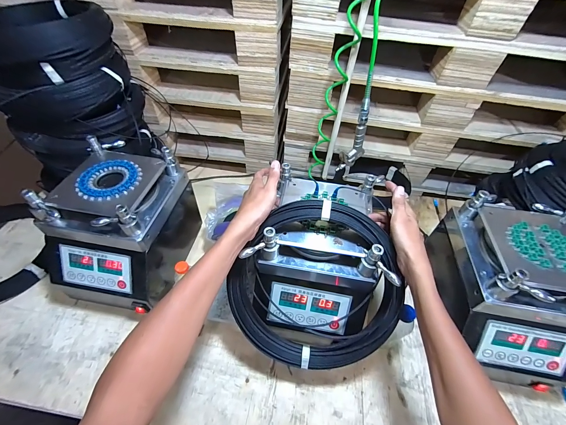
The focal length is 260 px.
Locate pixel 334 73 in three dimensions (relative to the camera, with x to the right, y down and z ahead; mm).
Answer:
(154, -413, 769)

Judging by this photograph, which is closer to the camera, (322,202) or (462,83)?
(322,202)

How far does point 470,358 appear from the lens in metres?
0.314

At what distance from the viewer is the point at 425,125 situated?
837 mm

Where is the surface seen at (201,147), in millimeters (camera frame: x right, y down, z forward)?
(-355, -283, 1124)

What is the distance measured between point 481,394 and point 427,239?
547 mm

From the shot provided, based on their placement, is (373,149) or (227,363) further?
(373,149)

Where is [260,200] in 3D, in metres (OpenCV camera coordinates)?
(-0.037, -0.019, 0.431)

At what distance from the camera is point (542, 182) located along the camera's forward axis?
0.687 m

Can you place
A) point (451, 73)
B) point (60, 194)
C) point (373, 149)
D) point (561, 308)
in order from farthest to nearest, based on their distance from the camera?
1. point (373, 149)
2. point (451, 73)
3. point (60, 194)
4. point (561, 308)

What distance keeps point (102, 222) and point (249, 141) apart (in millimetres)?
658

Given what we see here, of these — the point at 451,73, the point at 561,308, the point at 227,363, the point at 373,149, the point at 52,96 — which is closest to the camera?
the point at 561,308

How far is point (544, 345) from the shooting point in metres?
0.460

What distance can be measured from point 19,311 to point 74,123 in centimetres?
48.1

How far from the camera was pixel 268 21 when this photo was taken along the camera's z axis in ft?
2.354

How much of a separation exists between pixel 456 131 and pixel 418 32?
334 mm

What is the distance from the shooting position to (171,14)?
0.746m

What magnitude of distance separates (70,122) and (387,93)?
0.990 meters

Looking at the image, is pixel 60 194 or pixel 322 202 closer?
pixel 322 202

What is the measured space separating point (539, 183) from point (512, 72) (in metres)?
0.502

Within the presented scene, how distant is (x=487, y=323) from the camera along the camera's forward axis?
1.524 feet

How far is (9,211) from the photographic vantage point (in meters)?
0.798

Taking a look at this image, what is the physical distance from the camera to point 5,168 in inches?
43.49
